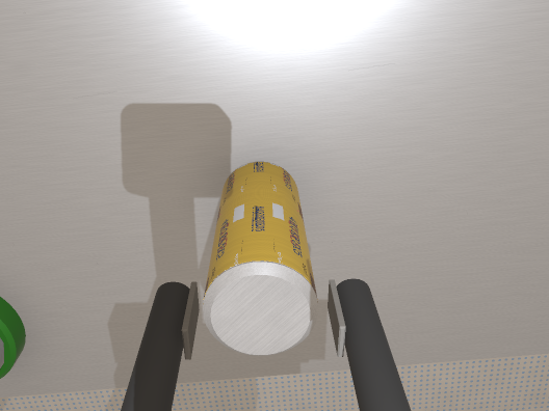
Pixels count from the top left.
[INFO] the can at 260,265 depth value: 21.0 cm.
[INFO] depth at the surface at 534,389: 141.8 cm.
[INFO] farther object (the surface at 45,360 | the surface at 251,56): The surface at 45,360.
